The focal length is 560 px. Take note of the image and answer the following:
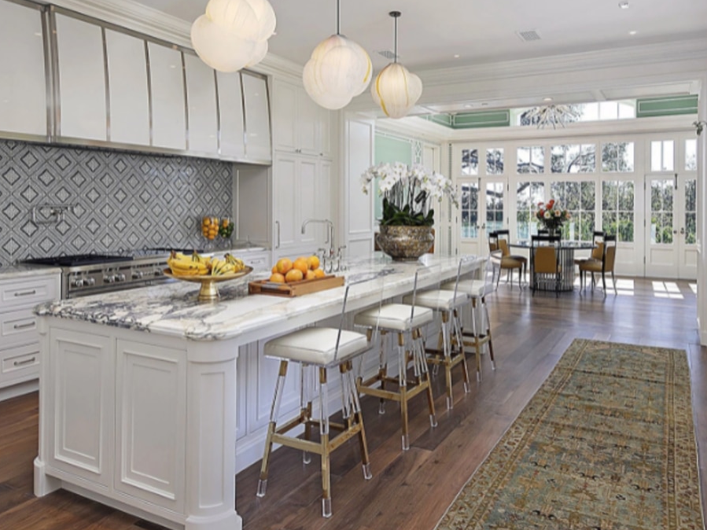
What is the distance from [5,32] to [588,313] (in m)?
6.59

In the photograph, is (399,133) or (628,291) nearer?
(628,291)

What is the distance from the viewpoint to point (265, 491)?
2716 millimetres

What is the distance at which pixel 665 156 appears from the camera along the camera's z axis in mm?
10016

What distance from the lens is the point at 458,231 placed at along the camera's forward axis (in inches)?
485

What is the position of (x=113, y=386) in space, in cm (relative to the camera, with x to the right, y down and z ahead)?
(-99, 50, 243)

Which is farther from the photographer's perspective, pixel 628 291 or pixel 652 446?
pixel 628 291

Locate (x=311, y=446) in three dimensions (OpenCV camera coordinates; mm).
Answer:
(-183, 806, 2579)

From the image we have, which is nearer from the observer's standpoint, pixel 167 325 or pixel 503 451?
pixel 167 325

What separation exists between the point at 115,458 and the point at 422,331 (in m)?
2.85

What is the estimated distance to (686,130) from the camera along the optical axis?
382 inches

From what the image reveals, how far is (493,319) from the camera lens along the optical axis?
670cm

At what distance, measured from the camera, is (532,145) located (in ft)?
36.9

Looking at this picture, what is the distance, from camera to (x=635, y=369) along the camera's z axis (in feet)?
15.0

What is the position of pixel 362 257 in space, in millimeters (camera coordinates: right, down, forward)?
(80, -70, 4918)

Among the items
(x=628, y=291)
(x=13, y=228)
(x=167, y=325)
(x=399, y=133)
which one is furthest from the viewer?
(x=399, y=133)

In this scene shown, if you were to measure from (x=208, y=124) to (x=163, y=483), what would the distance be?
13.0ft

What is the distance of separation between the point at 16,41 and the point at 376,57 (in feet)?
11.5

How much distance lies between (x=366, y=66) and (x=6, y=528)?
10.1 ft

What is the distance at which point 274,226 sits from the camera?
6.35m

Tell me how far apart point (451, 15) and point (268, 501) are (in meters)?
4.10

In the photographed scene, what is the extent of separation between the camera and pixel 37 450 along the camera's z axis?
3.28 metres

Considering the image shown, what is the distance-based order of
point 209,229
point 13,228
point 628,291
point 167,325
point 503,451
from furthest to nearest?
point 628,291 → point 209,229 → point 13,228 → point 503,451 → point 167,325
